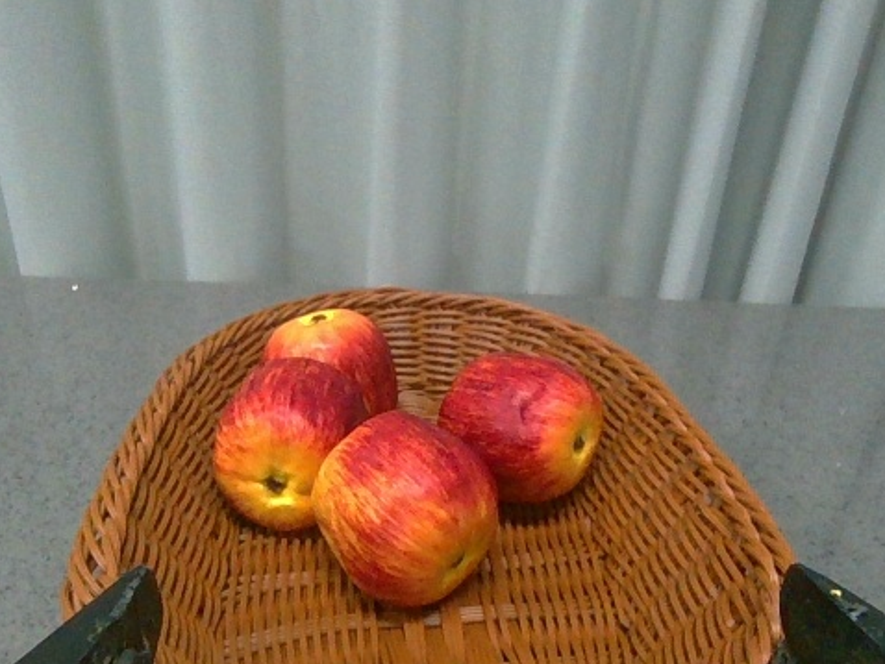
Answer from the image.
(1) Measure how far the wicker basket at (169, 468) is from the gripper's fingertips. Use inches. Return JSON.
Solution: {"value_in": 9.1}
